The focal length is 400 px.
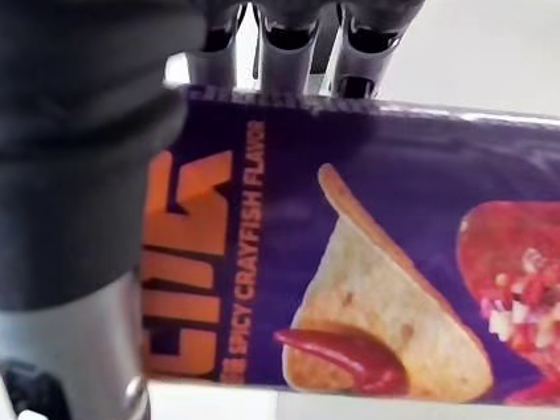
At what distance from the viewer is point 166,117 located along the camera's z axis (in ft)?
0.186

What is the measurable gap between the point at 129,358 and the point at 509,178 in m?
0.087

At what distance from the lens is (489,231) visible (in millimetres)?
95

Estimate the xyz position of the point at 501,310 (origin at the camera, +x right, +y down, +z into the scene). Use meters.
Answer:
(0.047, 0.022, 0.097)

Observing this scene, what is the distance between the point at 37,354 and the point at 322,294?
0.185ft

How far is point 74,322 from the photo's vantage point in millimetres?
59

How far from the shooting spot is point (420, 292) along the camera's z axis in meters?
0.094

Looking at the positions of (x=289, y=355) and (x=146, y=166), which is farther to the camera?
(x=289, y=355)

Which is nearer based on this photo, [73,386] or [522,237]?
[73,386]

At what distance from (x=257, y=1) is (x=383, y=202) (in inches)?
1.90

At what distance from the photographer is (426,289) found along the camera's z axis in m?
0.094

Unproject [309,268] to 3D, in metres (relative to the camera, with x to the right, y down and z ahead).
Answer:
(0.006, 0.012, 0.089)

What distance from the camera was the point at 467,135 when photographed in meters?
0.096

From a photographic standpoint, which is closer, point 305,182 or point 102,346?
point 102,346

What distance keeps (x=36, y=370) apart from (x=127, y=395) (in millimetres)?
18

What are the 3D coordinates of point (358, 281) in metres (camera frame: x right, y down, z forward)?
(0.016, 0.015, 0.091)

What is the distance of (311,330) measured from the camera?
0.299ft

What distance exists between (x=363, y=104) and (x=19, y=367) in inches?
3.36

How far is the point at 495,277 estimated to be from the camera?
3.77 inches

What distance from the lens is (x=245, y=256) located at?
8.5 cm
